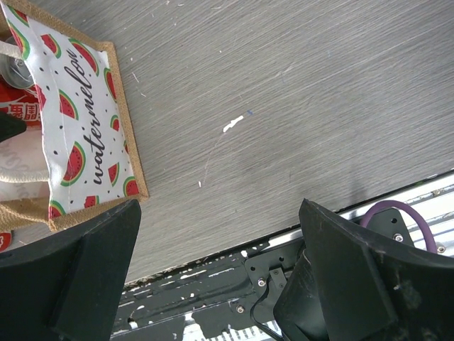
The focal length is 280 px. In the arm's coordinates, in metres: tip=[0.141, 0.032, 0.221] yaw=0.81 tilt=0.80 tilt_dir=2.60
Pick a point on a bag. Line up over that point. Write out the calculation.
Bag: pixel (67, 172)
Where the gripper would land: (258, 171)
Offset right in the picture ≈ -0.179 m
Offset up in the picture ≈ 0.007 m
Picture right, in the arm's axes = (cos(yaw), sin(yaw)) = (cos(0.81), sin(0.81)) = (0.689, 0.724)
Picture up, in the arm's axes = (-sin(yaw), cos(yaw)) = (-0.724, 0.689)
Move = offset right × picture right + offset up × picture up = -0.179 × (0.689, 0.724) + 0.007 × (-0.724, 0.689) = (-0.128, -0.125) m
Target = tip + move = (0.141, 0.032) + (-0.128, -0.125) = (0.013, -0.093) m
Distance to move = √((-0.128)² + (-0.125)²) = 0.179 m
Lined up already (within 0.02 m)? 0.179 ≥ 0.02, so no
